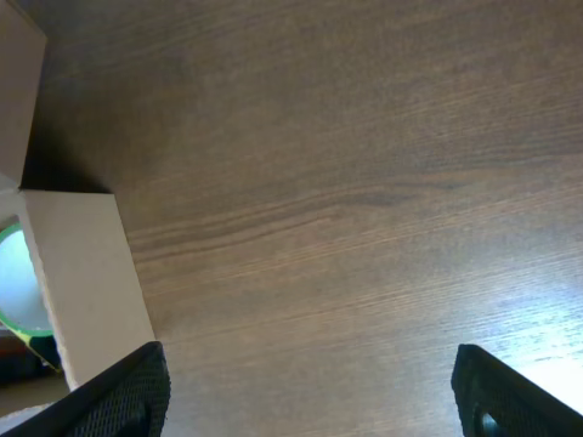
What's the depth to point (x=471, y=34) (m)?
Approximately 0.301 m.
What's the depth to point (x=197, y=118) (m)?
Approximately 0.337 m.
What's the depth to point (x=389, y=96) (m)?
Approximately 0.312 m.
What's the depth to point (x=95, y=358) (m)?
Approximately 0.281 m.
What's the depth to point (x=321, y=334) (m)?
Approximately 0.329 m.
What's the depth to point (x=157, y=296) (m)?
Approximately 0.349 m.
